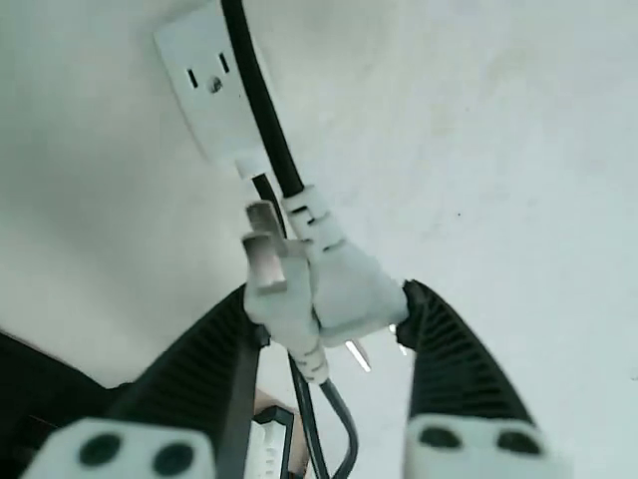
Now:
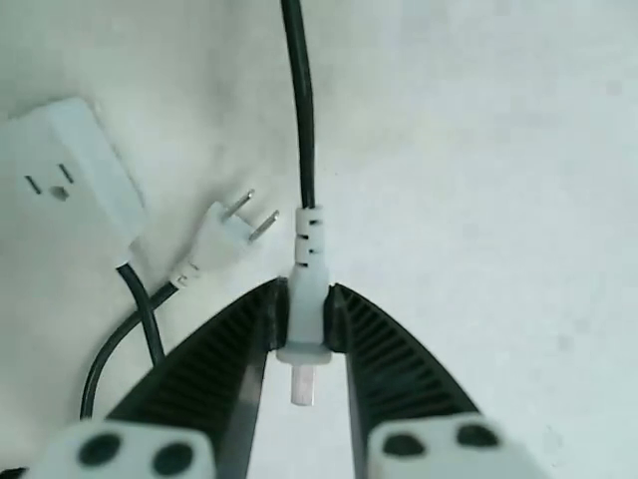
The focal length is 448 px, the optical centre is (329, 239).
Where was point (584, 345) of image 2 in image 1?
out of view
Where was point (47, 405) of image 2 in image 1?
[170, 320]
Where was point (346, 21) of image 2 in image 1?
out of view
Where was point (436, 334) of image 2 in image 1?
[542, 254]
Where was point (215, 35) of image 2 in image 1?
out of view
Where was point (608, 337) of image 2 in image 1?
out of view
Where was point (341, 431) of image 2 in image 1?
hidden
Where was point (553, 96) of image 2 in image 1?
out of view
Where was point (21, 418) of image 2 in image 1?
[144, 333]
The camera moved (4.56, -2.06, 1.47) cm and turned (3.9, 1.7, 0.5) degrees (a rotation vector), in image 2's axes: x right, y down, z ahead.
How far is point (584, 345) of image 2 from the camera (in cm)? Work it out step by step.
Match in image 1: out of view, so can't triangulate
Depth by eye ≈ 19.5 cm
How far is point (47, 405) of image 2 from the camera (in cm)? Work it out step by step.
Match in image 1: (170, 320)
Lens distortion: small
Corrected for the turn = (170, 320) rotated by (-3.9, -1.7, -0.5) degrees = (153, 355)
Shift in x = 153 - 47 = 106 px
Pixels from centre = 153 - 329 = -176 px
Depth = (focal length * move right - pixels from centre * move ahead) / shift = (448 * 4.56 - (-176) * 1.47) / 106 = (2042.88 - (-258.72)) / 106 = 2301.6 / 106 = 21.7 cm
